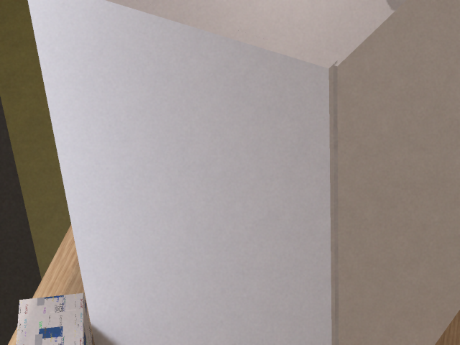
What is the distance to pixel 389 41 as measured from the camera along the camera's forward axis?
0.891 metres

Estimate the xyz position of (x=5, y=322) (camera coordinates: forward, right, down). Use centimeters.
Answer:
(209.1, -40.9, 27.3)

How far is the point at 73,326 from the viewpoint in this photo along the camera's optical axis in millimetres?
1214

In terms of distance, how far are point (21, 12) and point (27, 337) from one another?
95.28 inches

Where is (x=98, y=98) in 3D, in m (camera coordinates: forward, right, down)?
(0.999, -0.115, -0.064)

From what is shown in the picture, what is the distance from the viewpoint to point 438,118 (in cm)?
103.8

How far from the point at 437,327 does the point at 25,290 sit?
1.112 m

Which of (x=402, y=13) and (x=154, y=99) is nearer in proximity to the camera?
(x=402, y=13)

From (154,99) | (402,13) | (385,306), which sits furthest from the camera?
(385,306)

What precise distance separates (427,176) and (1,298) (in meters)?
1.186

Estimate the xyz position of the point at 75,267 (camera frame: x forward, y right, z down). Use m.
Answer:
(1.389, -0.187, 0.114)

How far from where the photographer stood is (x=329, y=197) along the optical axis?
0.899 metres

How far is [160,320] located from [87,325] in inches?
5.71

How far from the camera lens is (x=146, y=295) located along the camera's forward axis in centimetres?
112.8

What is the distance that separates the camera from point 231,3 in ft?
2.973

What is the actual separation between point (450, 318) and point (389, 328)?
188 millimetres

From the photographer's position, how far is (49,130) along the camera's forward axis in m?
3.000

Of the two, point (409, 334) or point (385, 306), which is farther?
point (409, 334)

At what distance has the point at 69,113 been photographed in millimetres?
1035

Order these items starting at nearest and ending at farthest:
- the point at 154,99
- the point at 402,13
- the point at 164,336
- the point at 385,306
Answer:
the point at 402,13
the point at 154,99
the point at 385,306
the point at 164,336

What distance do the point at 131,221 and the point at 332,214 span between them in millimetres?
236

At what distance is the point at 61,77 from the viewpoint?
3.323 feet

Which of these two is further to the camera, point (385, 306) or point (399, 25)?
point (385, 306)
